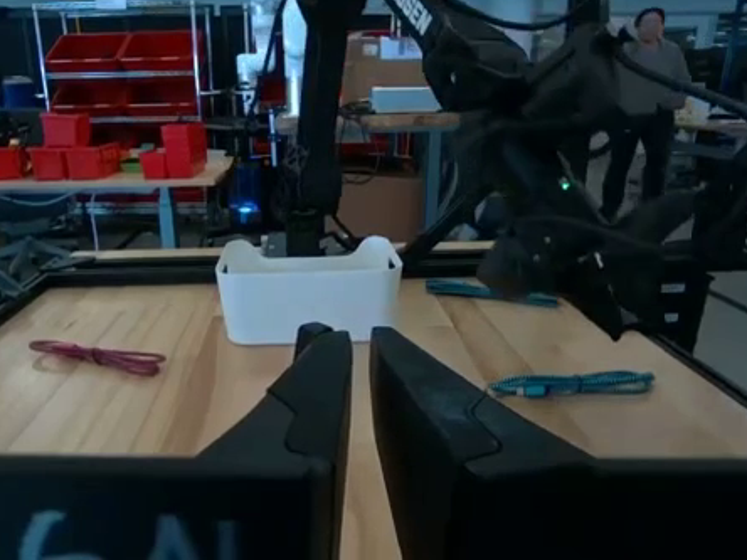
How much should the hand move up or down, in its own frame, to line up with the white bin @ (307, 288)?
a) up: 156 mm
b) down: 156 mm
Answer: b)
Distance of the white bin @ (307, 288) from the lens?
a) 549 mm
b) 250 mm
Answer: a)
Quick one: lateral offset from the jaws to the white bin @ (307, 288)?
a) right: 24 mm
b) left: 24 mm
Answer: b)
